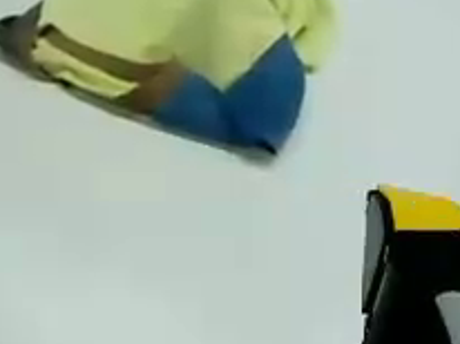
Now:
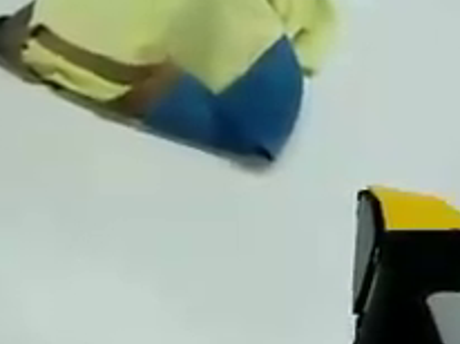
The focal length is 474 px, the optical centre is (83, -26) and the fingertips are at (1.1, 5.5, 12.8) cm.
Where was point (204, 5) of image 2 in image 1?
[207, 5]
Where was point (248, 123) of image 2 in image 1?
[253, 120]
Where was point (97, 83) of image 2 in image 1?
[105, 81]
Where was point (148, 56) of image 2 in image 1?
[154, 55]
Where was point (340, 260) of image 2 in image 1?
[348, 260]
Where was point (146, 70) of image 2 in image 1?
[153, 68]
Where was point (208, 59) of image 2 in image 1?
[213, 57]
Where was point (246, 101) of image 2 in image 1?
[250, 98]
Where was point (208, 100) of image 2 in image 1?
[215, 97]
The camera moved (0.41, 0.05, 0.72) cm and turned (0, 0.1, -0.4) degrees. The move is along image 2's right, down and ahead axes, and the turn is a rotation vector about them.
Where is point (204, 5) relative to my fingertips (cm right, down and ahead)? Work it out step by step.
Match in image 1: (207, 5)
Lens distortion: small
Corrected for the turn = (207, 5) rotated by (0, -0.1, 0.4) degrees = (206, 6)
Parallax in x = 206 - 204 = 2 px, too small to triangulate
Depth by eye ≈ 33.5 cm
Right of the camera ≈ 8.7 cm
Down from the camera ≈ 2.3 cm
From the fingertips = (right, down, depth) - fingertips = (8.7, 2.3, 33.5) - (1.1, 5.5, 12.8) = (7.6, -3.2, 20.7) cm
If I closed now, would that point be between the fingertips? no
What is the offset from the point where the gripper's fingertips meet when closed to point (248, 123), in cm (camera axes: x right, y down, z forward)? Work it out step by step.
Match in image 1: (253, 120)
Lens distortion: too large to triangulate
Depth by eye ≈ 26.6 cm
Right of the camera ≈ 10.1 cm
Down from the camera ≈ 9.1 cm
From the fingertips = (right, down, depth) - fingertips = (10.1, 9.1, 26.6) - (1.1, 5.5, 12.8) = (9.0, 3.6, 13.8) cm
If I closed now, would that point be between the fingertips? no
